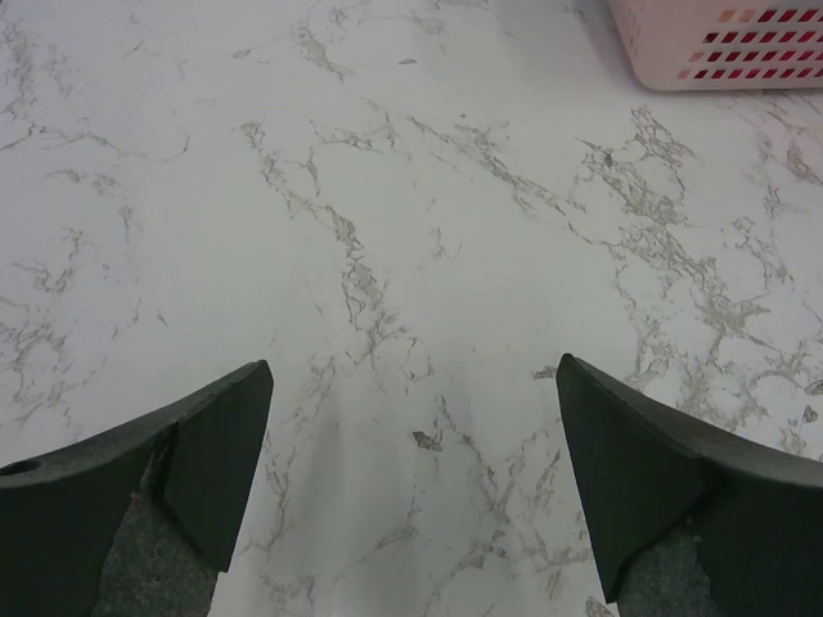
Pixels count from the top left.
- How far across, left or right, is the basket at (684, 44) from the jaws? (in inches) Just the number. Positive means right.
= 5.8
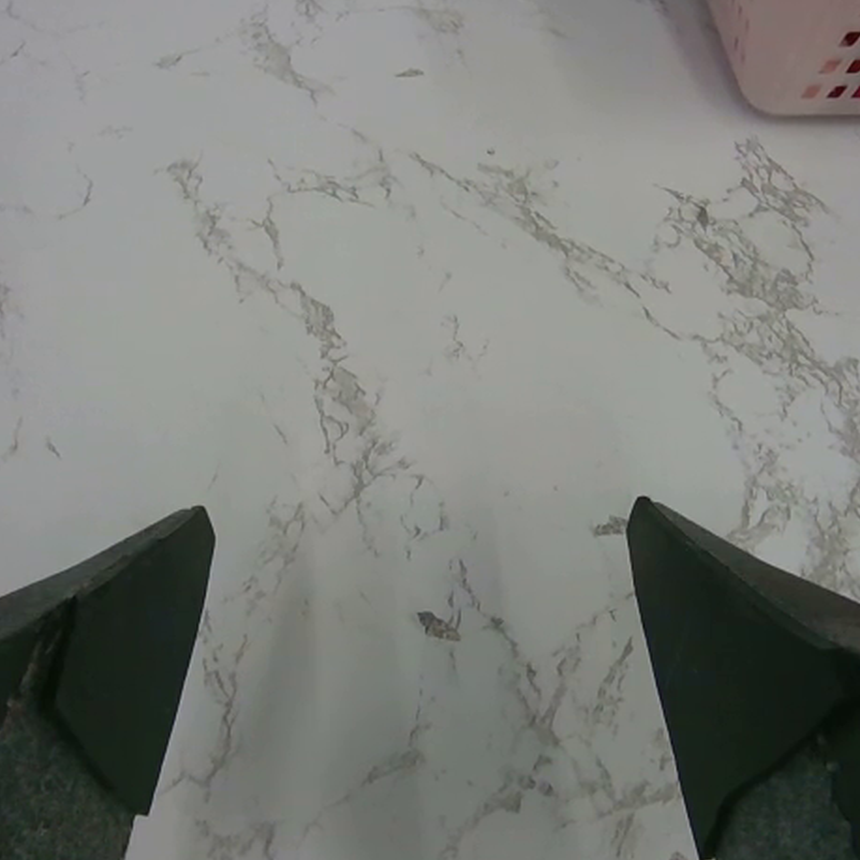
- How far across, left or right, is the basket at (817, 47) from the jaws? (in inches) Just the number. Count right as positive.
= 5.8
